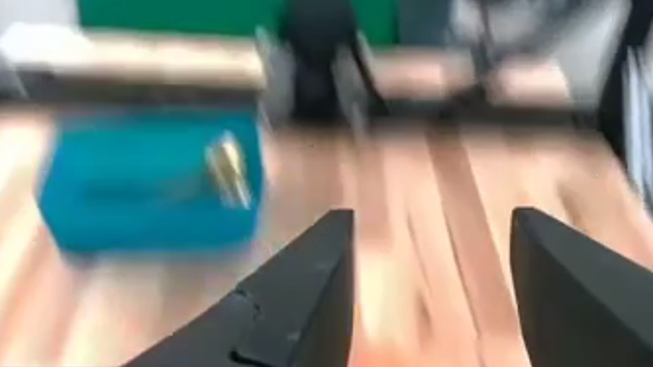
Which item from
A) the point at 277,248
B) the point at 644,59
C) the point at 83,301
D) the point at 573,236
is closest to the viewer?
the point at 573,236

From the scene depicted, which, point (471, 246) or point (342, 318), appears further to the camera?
point (471, 246)

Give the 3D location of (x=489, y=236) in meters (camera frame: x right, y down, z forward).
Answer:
(0.161, 0.052, 0.621)

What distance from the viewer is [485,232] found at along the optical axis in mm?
626

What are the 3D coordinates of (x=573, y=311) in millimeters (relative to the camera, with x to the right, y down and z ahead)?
(32, 16, 80)

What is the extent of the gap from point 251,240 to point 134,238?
99 mm

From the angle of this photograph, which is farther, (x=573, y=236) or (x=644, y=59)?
(x=644, y=59)

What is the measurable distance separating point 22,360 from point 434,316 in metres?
0.315

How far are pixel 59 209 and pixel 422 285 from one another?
0.308 m

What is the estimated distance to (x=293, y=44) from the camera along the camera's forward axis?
0.719m

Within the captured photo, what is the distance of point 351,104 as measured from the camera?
747 millimetres

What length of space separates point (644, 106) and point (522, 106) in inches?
5.81

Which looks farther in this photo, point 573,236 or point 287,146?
point 287,146

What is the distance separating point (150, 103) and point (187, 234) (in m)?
0.260

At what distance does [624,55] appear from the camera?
699 mm

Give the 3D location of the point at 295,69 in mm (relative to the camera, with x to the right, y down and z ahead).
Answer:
(-36, -133, 739)

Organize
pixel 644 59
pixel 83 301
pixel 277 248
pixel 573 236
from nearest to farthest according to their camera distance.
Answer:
pixel 573 236
pixel 83 301
pixel 277 248
pixel 644 59

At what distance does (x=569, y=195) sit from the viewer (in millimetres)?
679

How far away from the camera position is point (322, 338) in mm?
77

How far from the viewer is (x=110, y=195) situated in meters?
0.637

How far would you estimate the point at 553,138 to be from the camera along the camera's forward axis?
0.769 m

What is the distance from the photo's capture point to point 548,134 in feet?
2.547
